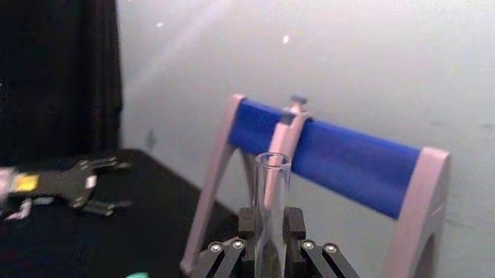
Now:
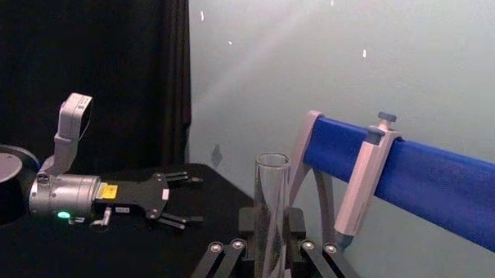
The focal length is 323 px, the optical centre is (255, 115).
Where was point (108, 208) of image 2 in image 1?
[26, 201]
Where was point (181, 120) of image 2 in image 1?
[112, 106]
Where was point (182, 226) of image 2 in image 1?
[109, 213]
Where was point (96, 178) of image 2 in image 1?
[10, 170]
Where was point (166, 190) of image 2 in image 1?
[91, 178]
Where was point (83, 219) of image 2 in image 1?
out of view
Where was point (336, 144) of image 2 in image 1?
[258, 126]
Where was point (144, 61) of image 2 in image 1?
[66, 43]
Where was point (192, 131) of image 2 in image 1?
[125, 115]
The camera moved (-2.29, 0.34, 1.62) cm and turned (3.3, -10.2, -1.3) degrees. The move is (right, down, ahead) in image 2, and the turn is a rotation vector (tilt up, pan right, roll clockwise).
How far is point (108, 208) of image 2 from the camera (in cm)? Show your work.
Same point in image 1: (26, 201)
Lens distortion: small
With the camera's turn undone = (26, 201) rotated by (-3.3, 10.2, 1.3) degrees = (99, 207)
Parallax in x = 99 − 108 = -9 px, too small to triangulate
Estimated depth ≈ 43.3 cm
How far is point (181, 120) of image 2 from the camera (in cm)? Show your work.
Same point in image 1: (112, 106)
Lens distortion: small
With the camera's turn undone = (112, 106) rotated by (-3.3, 10.2, 1.3) degrees = (176, 122)
Parallax in x = 176 − 181 = -5 px, too small to triangulate
Estimated depth ≈ 109.3 cm
